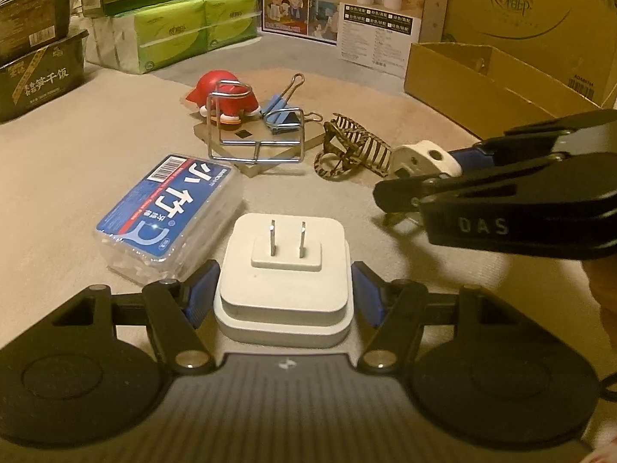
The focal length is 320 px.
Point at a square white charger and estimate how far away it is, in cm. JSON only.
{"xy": [286, 293], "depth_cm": 12.1}
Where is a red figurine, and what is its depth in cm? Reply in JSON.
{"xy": [231, 107], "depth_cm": 26.4}
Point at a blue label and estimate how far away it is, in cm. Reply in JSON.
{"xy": [155, 212], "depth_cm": 15.7}
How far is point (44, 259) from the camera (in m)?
0.162
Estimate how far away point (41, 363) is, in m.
0.046
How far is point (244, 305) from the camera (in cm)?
11.7
